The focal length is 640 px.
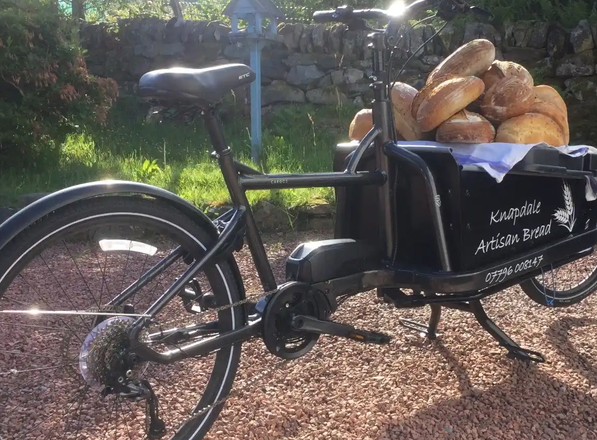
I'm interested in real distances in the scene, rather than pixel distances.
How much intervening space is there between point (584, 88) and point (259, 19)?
3288mm

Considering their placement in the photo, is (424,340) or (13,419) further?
(424,340)

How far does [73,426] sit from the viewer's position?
2.32 meters

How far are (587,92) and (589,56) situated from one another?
37cm

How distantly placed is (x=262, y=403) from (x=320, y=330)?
0.53m

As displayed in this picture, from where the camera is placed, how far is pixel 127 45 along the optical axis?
861 cm

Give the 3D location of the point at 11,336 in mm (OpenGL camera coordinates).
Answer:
(-1399, -571, -3071)

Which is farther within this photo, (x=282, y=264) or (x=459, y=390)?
(x=282, y=264)

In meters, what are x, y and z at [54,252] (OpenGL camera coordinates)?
(-1.15, -0.15, -2.99)

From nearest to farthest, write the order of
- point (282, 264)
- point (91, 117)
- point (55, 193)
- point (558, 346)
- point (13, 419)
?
point (55, 193)
point (13, 419)
point (558, 346)
point (282, 264)
point (91, 117)

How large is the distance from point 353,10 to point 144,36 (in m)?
6.65

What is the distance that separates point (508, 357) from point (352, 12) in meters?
1.68

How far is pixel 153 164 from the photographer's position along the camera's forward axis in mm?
5718

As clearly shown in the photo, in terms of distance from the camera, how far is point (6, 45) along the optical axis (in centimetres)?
558

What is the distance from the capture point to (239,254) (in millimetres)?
4637

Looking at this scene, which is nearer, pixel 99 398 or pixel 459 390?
pixel 99 398

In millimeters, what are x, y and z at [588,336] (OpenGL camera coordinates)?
(1443, -581, -3219)

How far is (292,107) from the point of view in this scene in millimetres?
7652

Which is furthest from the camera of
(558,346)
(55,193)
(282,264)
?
(282,264)

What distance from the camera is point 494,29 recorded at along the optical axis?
695cm

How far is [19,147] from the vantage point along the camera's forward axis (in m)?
5.73

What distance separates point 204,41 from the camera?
832cm

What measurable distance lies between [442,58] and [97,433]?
587 cm
